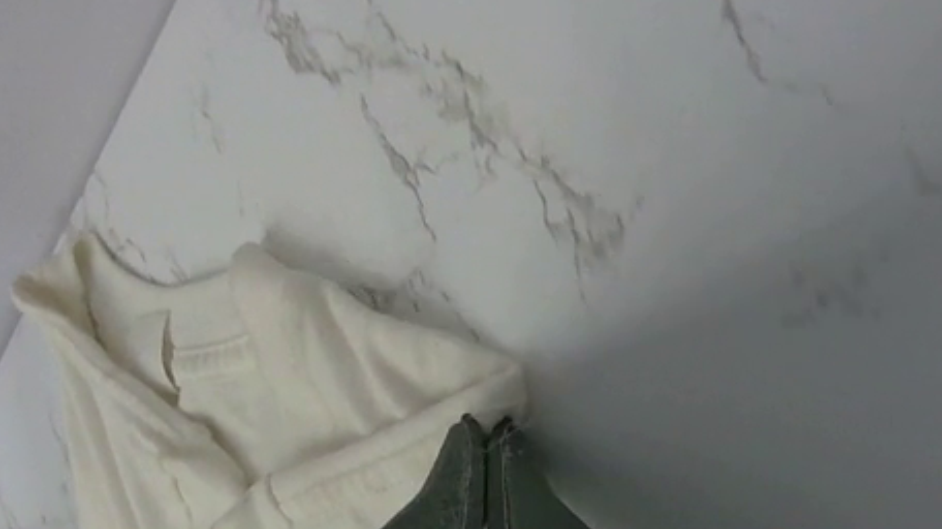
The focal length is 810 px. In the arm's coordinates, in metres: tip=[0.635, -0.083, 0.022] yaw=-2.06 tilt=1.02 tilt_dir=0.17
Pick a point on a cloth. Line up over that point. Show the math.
Cloth: at (253, 416)
Going straight down, the gripper lands at: (515, 436)
Error right in the image ~ -0.099 m
Error up in the image ~ -0.013 m (measured parallel to the ground, though from here the point appears above the landing spot)
Image right, in the arm's axes = (cos(yaw), sin(yaw)) = (cos(-2.06), sin(-2.06)) = (-0.470, -0.883)
Image up, in the arm's axes = (-sin(yaw), cos(yaw)) = (0.883, -0.470)
Move = error right * image right + error up * image up = -0.099 * (-0.470, -0.883) + (-0.013) * (0.883, -0.470) = (0.035, 0.094) m
New position = tip + move = (0.635, -0.083) + (0.035, 0.094) = (0.670, 0.011) m
Length of the move = sqrt(0.035**2 + 0.094**2) = 0.100 m
Lined up before moving (within 0.02 m)? 0.100 >= 0.02, so no
